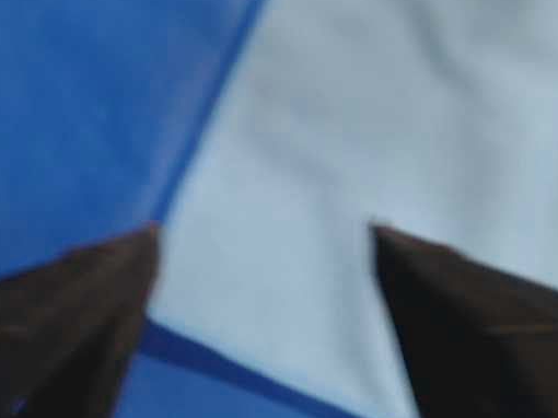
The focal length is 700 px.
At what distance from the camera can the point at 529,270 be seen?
271mm

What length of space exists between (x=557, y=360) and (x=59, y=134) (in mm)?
262

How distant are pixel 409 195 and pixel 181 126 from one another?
0.337 feet

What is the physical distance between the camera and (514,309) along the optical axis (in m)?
0.098

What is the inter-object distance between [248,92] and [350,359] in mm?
127

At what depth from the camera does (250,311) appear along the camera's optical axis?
26.5 cm

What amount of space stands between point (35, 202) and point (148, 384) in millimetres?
93

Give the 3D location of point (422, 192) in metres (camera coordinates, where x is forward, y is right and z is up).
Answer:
(0.287, 0.059, 0.007)

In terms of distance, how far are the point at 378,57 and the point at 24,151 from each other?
6.43 inches

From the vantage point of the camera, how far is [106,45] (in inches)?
12.87

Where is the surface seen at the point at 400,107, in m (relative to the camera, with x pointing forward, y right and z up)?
(0.307, 0.053, 0.044)

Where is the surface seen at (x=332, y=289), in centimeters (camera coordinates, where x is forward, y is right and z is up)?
(26.9, 2.0, -3.1)

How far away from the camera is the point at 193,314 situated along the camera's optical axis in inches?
10.39

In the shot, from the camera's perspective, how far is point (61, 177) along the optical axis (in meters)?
0.294

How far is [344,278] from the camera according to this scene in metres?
0.271

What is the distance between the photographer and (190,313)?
0.867 ft

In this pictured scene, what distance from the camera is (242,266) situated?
27.3cm

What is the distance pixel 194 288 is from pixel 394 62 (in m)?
0.138
